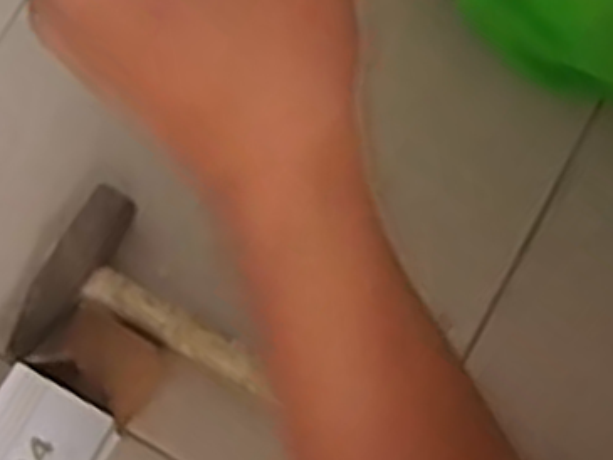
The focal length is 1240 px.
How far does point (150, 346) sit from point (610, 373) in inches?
9.22

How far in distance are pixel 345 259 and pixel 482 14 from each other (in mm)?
376

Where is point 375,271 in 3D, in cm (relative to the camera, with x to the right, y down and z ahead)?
(1.8, 1.1, 33.0)

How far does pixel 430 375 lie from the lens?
331mm

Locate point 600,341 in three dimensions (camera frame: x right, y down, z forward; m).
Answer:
(0.149, 0.058, 0.655)

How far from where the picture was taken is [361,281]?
1.074 ft

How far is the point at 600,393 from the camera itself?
2.115 ft

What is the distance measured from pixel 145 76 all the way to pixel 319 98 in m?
0.046

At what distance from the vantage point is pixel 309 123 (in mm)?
322

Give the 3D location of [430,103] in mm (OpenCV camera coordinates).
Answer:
(65, -67, 676)

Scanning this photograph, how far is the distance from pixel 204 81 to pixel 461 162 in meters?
0.369

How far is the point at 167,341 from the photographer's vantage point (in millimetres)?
608

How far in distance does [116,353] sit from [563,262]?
239mm

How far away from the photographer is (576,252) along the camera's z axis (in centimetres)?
67.0

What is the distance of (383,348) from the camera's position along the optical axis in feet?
1.072

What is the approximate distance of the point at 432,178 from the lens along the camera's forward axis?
661mm

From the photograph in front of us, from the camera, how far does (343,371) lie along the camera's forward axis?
1.060ft

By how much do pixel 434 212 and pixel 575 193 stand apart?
0.081 meters
